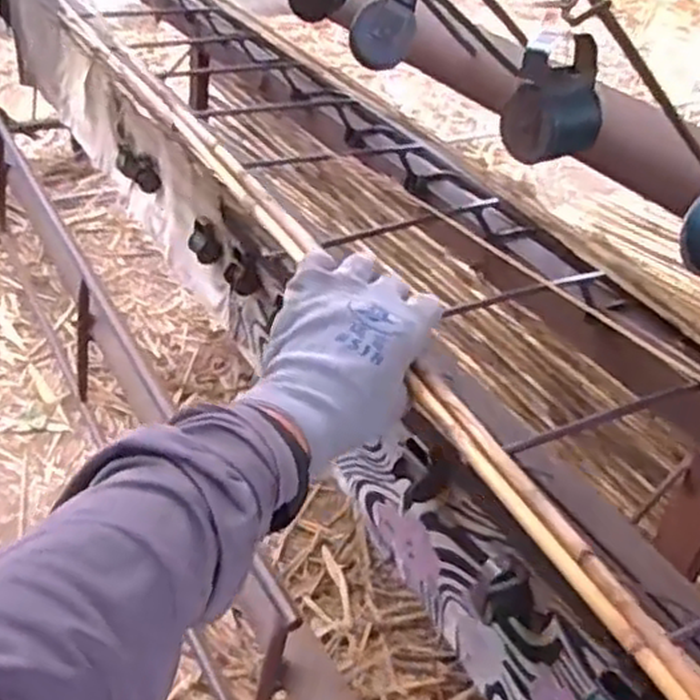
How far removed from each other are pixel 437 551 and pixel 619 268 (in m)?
0.41

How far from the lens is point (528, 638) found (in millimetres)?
880

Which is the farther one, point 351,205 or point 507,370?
point 351,205

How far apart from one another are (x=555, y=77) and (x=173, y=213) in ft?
4.00

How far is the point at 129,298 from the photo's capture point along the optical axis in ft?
8.00

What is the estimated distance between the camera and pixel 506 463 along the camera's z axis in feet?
1.37

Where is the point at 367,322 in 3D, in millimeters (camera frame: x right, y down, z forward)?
(10, -15, 452)

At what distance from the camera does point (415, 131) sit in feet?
3.78

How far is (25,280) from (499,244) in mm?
1838

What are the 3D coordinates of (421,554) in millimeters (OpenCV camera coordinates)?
(90, 258, 1041)

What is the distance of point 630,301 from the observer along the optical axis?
0.84m

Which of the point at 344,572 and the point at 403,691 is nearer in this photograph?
the point at 403,691

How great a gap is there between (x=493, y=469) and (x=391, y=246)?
95.1cm

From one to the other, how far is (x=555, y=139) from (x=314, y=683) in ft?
2.73

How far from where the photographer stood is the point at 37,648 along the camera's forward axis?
25.2 cm

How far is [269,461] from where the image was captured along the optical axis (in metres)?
0.37

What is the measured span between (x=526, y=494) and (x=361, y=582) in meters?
1.35

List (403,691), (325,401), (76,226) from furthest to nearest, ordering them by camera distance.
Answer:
(76,226)
(403,691)
(325,401)

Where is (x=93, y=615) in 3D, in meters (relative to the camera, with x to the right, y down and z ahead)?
(-0.086, 0.089, 0.273)

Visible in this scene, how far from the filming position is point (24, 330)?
2234mm

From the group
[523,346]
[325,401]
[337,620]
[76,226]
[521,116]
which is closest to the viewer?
[325,401]

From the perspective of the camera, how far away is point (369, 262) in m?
0.49
